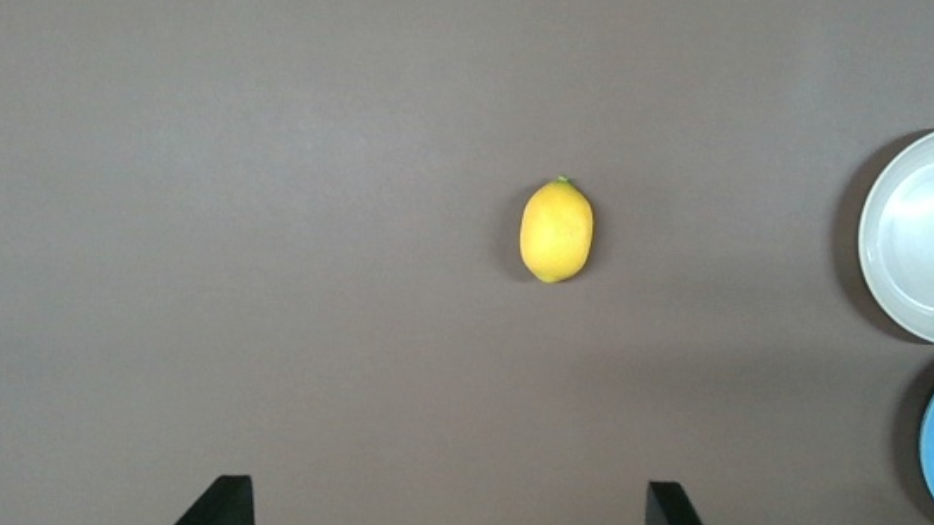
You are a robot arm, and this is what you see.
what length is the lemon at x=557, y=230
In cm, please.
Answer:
Approx. 9.1cm
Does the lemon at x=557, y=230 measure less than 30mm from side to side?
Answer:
No
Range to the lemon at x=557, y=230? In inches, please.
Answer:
Approx. 22.0in
